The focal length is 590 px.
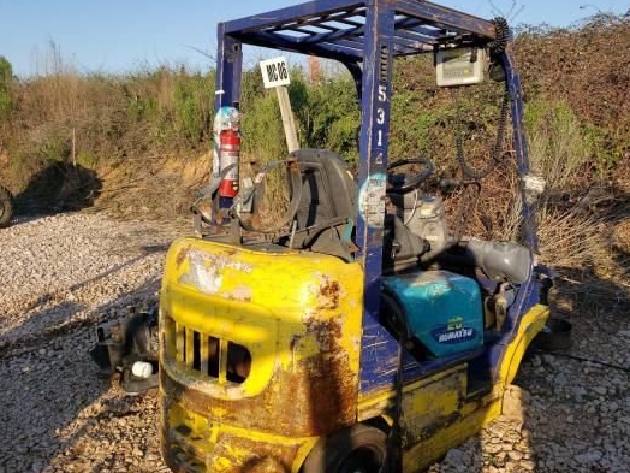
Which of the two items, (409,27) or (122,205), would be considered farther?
(122,205)

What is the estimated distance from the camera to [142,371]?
369 cm

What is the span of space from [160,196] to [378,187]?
9.80 m

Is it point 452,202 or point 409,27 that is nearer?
point 409,27

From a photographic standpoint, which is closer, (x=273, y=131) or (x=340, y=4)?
(x=340, y=4)

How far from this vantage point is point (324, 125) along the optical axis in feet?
33.8

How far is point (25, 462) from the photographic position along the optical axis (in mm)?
3131

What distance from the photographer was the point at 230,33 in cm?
306

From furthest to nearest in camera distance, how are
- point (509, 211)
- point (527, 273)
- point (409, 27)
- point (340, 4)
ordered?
point (509, 211)
point (527, 273)
point (409, 27)
point (340, 4)

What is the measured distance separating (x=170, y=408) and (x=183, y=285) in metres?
0.58

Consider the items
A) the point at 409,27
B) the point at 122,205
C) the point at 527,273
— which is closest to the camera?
the point at 409,27

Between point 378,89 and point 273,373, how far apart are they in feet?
3.97

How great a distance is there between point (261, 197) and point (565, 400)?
8.05 feet

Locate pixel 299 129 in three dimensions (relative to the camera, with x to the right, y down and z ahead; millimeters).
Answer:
(-254, -1838, 10185)

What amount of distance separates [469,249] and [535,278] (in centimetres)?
46

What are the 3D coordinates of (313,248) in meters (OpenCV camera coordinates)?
(-0.01, 0.06, 2.92)

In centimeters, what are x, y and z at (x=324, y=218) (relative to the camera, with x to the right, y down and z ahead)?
(5, -9, 305)

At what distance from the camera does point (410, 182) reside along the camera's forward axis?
3.43 metres

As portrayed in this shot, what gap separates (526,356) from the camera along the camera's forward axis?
14.0 feet

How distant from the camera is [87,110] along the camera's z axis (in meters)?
14.6

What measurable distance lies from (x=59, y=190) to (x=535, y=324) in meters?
11.5

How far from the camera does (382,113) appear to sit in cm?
239

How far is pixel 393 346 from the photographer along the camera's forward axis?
2616mm
